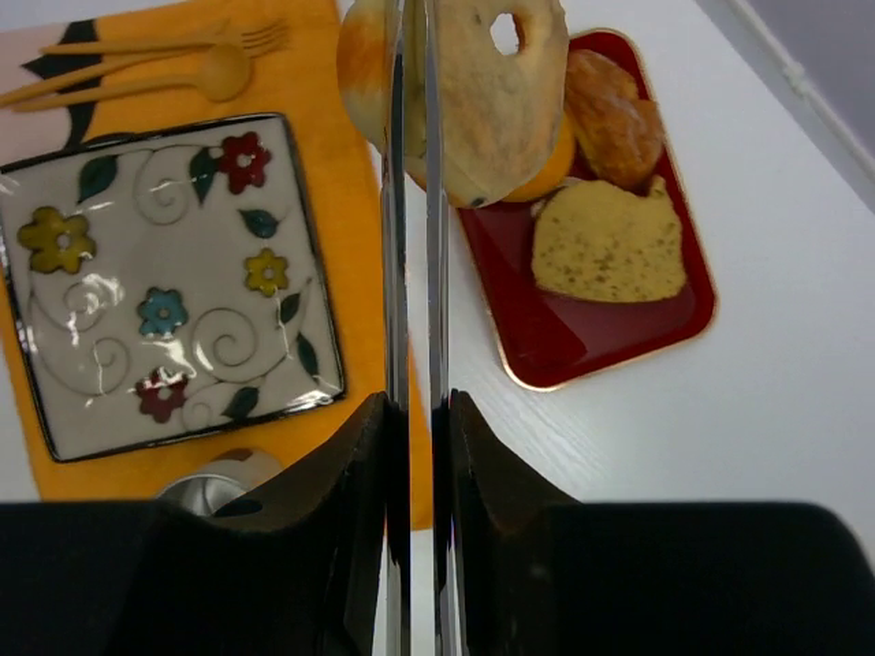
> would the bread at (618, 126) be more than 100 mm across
no
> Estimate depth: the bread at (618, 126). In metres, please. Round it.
The depth is 0.37 m.
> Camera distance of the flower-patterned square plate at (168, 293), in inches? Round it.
It's roughly 15 in from the lens.
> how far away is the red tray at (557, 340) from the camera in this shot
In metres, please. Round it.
Maybe 0.40 m.
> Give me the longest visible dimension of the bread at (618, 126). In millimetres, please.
It measures roughly 104 mm.
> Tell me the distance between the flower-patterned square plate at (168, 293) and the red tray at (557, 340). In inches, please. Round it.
I get 11 in.
